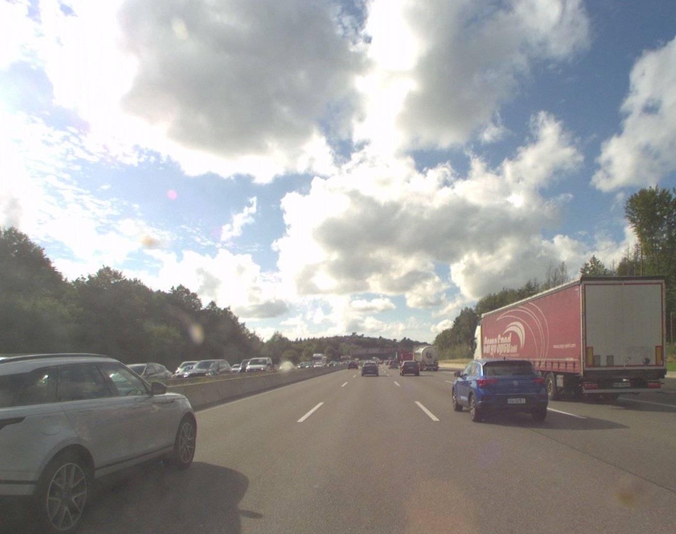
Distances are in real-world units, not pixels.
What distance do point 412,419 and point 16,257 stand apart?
1935 inches

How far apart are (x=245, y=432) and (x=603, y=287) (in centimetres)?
1016

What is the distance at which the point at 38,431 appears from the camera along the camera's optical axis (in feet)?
13.3

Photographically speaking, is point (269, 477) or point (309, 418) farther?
point (309, 418)

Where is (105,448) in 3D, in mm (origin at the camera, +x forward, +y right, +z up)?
(4980, -2364, -1837)

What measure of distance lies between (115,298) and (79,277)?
4910 millimetres

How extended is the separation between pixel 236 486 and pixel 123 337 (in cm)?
6618

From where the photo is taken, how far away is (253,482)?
5938mm

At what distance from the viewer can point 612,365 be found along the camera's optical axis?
13.3m

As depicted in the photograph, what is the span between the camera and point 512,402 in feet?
32.0

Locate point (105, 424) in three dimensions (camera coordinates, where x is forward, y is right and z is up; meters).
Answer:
(5.04, -2.37, -1.60)

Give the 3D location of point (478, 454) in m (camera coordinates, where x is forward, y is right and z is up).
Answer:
(7.35, 2.23, -2.90)

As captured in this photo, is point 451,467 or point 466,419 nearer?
point 451,467

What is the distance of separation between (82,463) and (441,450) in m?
5.33

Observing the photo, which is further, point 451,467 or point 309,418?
point 309,418

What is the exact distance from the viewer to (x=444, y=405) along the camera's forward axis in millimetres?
15658

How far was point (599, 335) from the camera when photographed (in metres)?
13.3

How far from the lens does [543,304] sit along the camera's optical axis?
59.4 ft

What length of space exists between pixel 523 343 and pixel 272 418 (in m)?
12.1

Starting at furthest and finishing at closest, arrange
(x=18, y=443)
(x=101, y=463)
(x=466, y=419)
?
(x=466, y=419), (x=101, y=463), (x=18, y=443)

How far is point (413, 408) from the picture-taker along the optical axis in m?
14.8

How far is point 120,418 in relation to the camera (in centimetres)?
530

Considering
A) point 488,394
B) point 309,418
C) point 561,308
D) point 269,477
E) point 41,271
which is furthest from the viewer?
point 41,271
